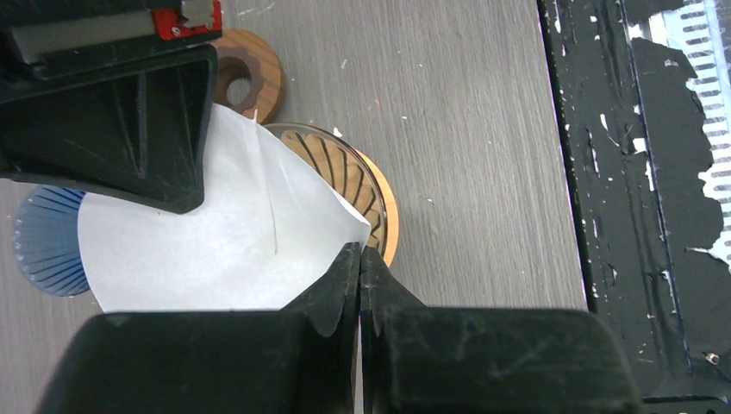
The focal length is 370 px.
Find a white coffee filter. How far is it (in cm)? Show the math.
Location: (215, 234)
Edges: (101, 308), (307, 164)
Span in pixels = sqrt((307 - 101)^2 + (308 - 164)^2) = 251 px
True span ≈ 10.5 cm
Depth = focal length * true span / span in pixels = 370 * 10.5 / 251 = 15.5 cm
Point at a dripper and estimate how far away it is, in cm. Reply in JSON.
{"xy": [345, 172], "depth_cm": 23.7}
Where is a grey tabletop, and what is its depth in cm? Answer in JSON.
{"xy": [466, 129], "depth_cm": 32.8}
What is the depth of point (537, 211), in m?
0.317
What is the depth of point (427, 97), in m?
0.334
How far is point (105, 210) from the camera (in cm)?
15.1
